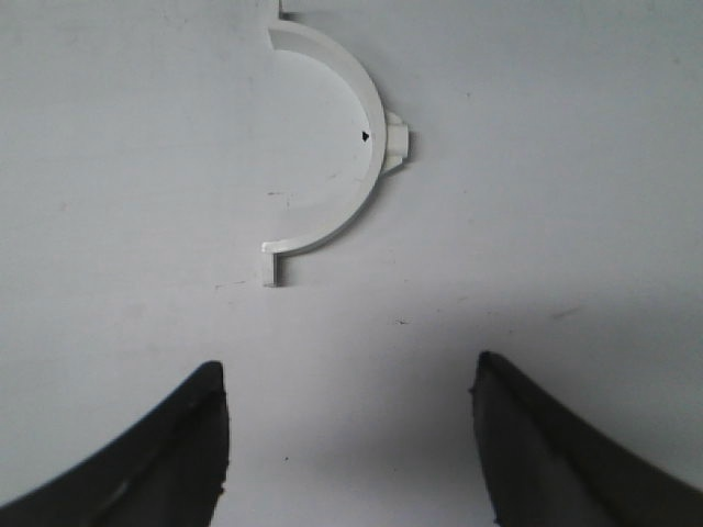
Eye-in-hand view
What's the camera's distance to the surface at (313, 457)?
271 millimetres
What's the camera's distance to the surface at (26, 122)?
293 millimetres
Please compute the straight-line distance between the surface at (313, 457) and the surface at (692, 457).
191 millimetres
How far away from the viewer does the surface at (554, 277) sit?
286 millimetres
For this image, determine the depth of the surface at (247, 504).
267 millimetres
